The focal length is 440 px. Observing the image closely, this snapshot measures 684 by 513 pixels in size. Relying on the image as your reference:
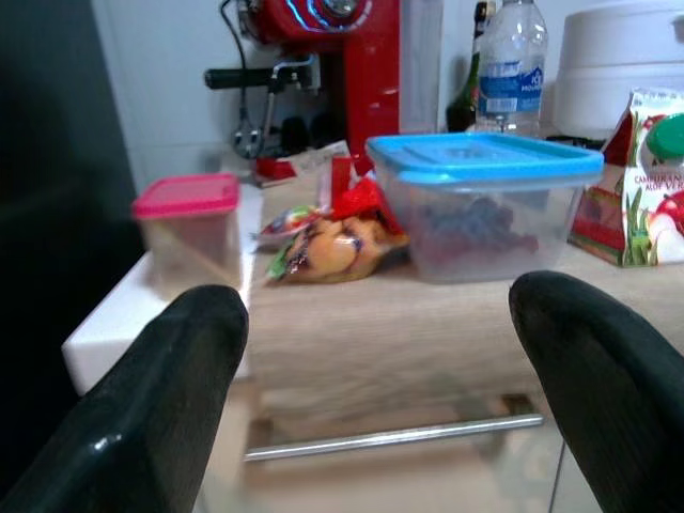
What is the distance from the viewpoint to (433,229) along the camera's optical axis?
288mm

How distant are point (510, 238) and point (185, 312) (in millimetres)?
263

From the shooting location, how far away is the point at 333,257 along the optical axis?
29.7 cm

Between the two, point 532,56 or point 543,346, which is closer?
point 543,346

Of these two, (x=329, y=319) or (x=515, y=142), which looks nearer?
(x=329, y=319)

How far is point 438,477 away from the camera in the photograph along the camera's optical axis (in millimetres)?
358

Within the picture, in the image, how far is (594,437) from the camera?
7.2cm

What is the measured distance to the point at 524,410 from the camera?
326 millimetres

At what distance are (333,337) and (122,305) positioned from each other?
0.461 ft

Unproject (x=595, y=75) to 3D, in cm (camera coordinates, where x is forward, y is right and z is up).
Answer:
(59.1, 34.5, 24.8)

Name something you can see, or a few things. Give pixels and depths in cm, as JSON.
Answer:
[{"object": "blue-lidded box", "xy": [481, 202], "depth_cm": 28.4}]

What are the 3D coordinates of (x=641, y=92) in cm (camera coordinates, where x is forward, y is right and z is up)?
(30.1, 20.8, 11.4)

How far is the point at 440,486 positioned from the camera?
365 mm

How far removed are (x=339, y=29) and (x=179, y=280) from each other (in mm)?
372

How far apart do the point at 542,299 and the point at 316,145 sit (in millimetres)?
538

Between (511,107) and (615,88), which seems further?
(615,88)

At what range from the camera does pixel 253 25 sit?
550 mm

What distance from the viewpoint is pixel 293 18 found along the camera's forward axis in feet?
1.663
